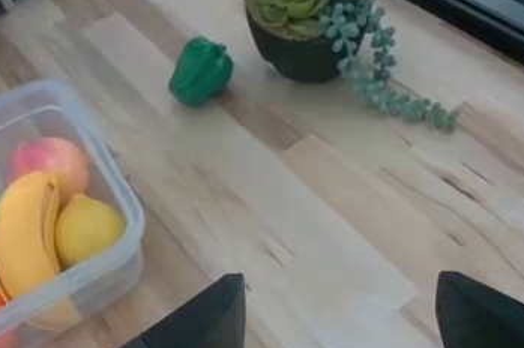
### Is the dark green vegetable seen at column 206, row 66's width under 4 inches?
yes

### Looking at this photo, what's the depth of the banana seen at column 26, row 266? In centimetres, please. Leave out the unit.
27.5

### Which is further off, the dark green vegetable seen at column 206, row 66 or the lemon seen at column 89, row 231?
dark green vegetable

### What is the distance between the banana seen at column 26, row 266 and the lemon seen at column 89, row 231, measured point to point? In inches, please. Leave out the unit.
1.5

